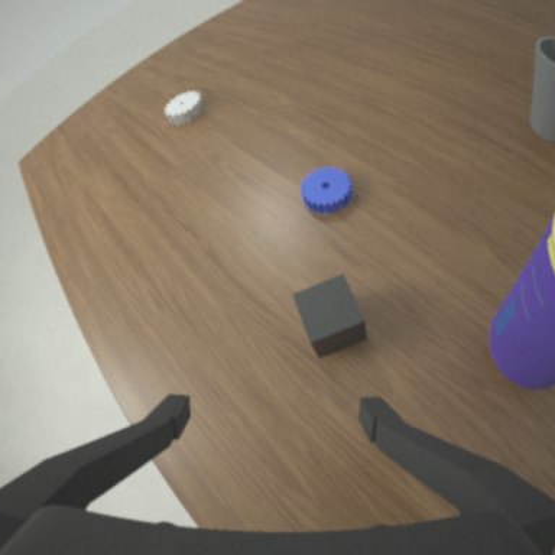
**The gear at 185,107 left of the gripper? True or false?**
true

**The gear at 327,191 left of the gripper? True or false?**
false

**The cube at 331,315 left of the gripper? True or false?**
false

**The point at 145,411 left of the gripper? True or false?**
true

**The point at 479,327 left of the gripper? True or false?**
false

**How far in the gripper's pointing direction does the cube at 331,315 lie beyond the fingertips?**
approximately 0.077 m

